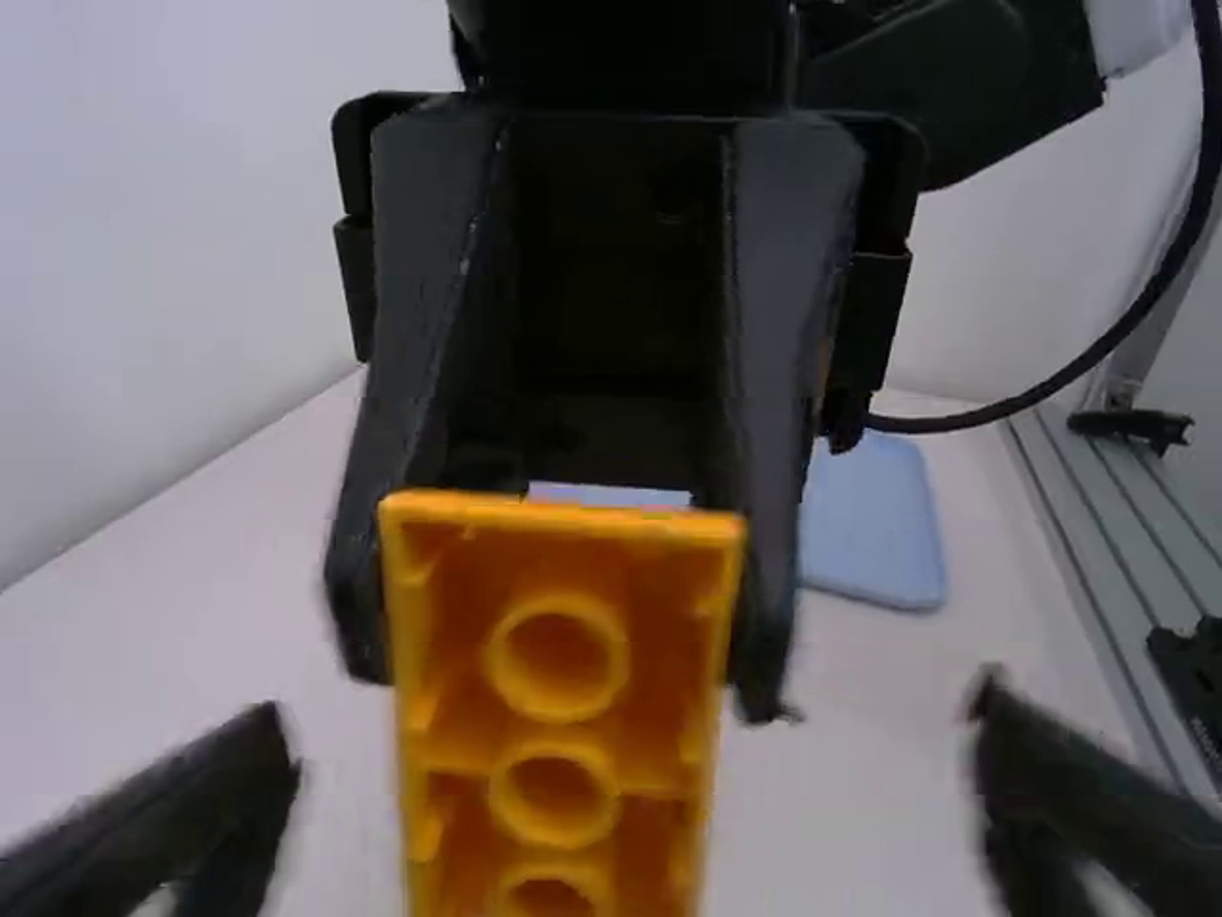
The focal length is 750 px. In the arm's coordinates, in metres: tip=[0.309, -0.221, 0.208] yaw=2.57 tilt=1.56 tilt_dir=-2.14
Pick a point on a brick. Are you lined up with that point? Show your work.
Brick: at (554, 719)
Spot straight below the gripper: below the image
Offset right in the image ≈ -0.009 m
Offset up in the image ≈ -0.018 m, after correcting for the viewing angle (in raw pixels, the point is above the landing spot)
Image right, in the arm's axes = (cos(yaw), sin(yaw)) = (cos(2.57), sin(2.57)) = (-0.841, 0.541)
Image up, in the arm's axes = (-sin(yaw), cos(yaw)) = (-0.541, -0.841)
Move = offset right × image right + offset up × image up = -0.009 × (-0.841, 0.541) + (-0.018) × (-0.541, -0.841) = (0.017, 0.010) m
Goal = tip + move = (0.309, -0.221) + (0.017, 0.010) = (0.326, -0.211) m
Distance to move = √(0.017² + 0.010²) = 0.01972 m
Lined up (within 0.02 m)? 0.01972 < 0.02, so yes
